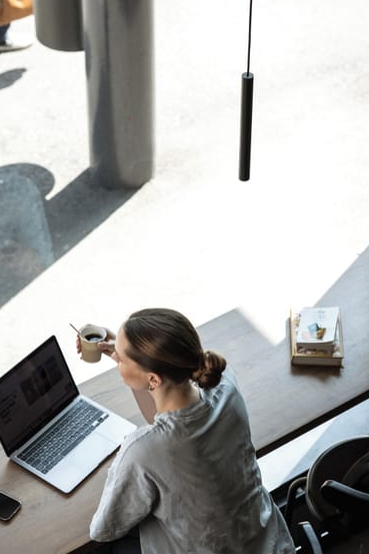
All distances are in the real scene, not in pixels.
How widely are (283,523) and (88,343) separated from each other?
741mm

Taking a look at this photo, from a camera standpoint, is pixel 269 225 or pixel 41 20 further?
pixel 269 225

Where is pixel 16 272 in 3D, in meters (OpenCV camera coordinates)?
(-0.72, -0.02, 3.82)

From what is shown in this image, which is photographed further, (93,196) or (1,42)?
(93,196)

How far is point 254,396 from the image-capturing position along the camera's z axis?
273 cm

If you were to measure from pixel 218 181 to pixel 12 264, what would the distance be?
103cm

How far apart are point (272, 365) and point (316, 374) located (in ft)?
0.46

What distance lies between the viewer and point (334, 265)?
323cm

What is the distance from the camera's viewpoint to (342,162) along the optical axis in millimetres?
4363

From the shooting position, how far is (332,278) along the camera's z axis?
3.17 meters

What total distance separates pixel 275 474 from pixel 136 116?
1692 mm

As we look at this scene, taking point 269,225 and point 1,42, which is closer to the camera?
point 1,42

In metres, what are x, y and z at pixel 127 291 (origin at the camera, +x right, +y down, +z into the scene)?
(-0.25, 0.06, 3.92)

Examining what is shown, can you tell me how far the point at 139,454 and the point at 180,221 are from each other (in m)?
2.10

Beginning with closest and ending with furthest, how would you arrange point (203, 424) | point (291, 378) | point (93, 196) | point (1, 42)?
point (203, 424)
point (291, 378)
point (1, 42)
point (93, 196)

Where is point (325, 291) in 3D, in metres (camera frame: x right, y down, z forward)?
(0.49, 0.05, 3.12)

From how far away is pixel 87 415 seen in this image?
2.63 metres

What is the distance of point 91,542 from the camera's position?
229 cm

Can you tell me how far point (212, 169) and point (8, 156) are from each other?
0.96m

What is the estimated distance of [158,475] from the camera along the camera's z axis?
2092mm

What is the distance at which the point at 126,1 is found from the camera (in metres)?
3.88

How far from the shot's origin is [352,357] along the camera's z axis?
2.86 metres

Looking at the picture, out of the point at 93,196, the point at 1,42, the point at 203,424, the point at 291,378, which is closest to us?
the point at 203,424
